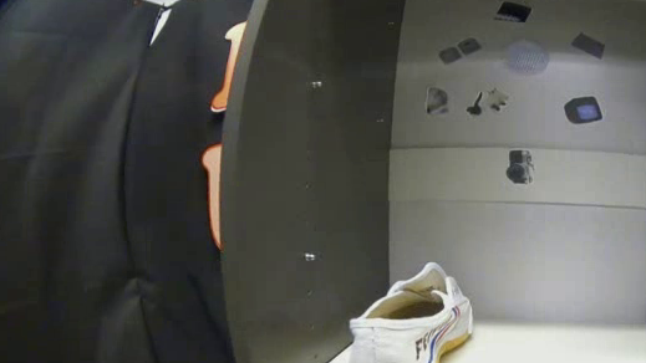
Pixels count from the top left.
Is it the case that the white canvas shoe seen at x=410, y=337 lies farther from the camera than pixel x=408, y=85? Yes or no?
No.
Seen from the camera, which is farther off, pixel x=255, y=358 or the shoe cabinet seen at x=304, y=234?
shoe cabinet seen at x=304, y=234
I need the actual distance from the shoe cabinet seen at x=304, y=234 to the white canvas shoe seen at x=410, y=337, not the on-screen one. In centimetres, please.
12.9
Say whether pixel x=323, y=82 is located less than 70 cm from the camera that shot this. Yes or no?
Yes.
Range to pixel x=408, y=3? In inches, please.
22.0
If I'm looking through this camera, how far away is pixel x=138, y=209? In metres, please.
0.945
